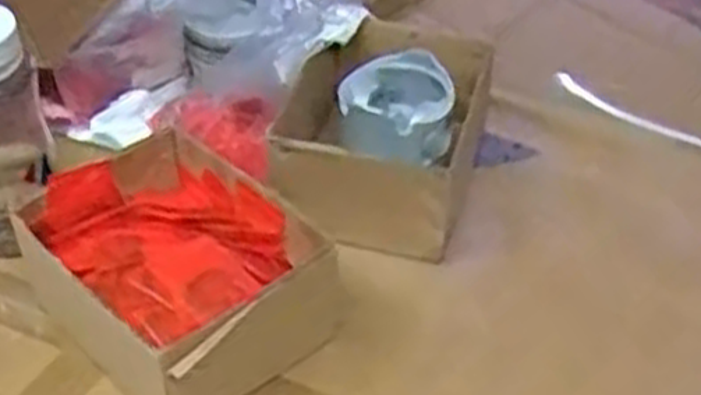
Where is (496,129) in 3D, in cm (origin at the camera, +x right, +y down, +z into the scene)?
(12.7, -5.9, 92.2)

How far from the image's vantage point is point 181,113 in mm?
845

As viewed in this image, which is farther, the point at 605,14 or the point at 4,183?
the point at 605,14

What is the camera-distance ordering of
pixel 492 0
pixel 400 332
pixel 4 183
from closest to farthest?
pixel 400 332 < pixel 4 183 < pixel 492 0

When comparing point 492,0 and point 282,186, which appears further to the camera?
point 492,0

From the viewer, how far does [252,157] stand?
88.3 cm

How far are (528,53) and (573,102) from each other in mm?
1005

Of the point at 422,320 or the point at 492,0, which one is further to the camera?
the point at 492,0

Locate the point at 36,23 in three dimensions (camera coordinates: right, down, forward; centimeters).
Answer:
(-24.2, -13.4, 80.7)

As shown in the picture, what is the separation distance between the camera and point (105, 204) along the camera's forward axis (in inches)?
29.11

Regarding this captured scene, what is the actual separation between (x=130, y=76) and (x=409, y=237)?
30.2cm

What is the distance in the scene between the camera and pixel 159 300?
2.238ft

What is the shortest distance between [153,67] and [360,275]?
289 millimetres

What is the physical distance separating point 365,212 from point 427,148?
0.078 m

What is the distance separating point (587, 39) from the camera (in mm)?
1975

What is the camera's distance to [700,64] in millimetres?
1975

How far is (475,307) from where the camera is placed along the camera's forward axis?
80.2 centimetres

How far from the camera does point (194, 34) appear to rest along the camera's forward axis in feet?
2.968

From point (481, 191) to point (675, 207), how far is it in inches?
6.29

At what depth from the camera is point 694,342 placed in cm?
77.0

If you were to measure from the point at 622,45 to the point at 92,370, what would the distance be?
147.7 cm

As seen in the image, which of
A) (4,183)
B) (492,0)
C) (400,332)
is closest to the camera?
(400,332)

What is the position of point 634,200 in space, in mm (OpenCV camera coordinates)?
(235, 2, 880)
